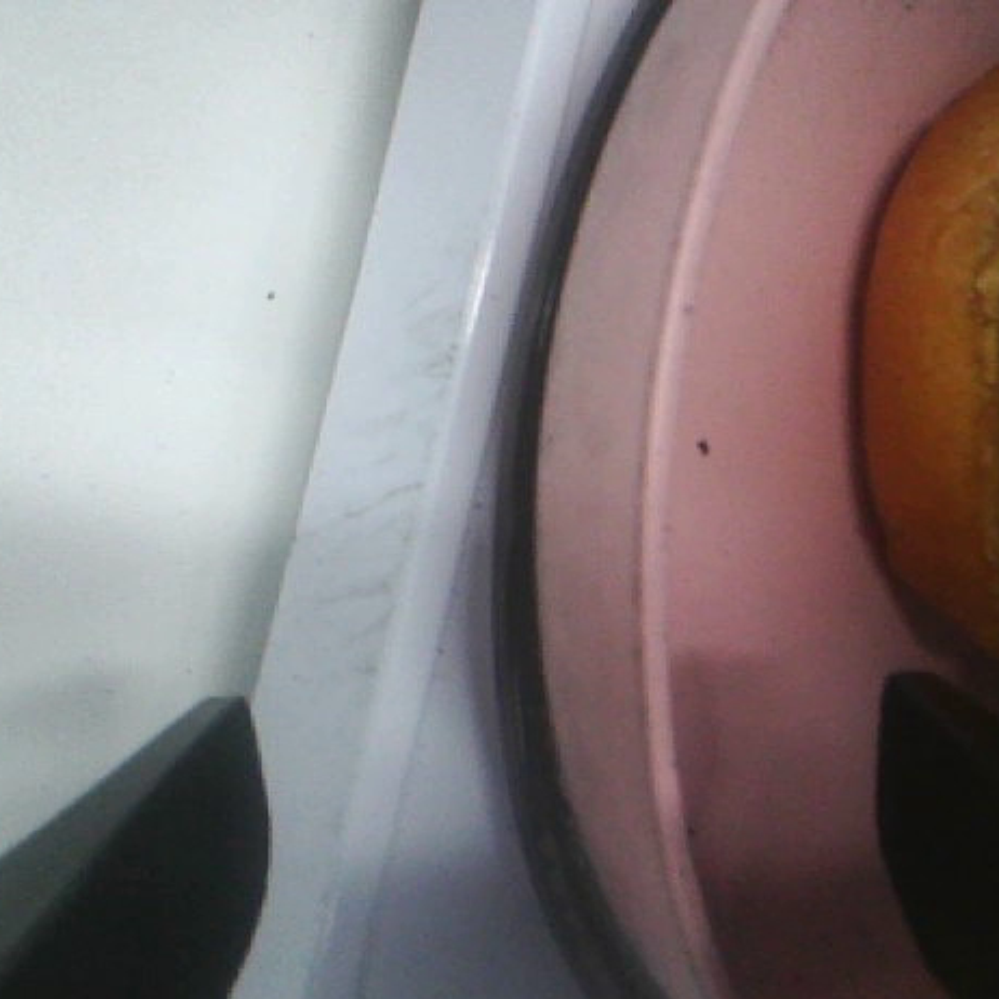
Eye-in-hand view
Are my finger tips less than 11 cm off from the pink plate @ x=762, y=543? Yep
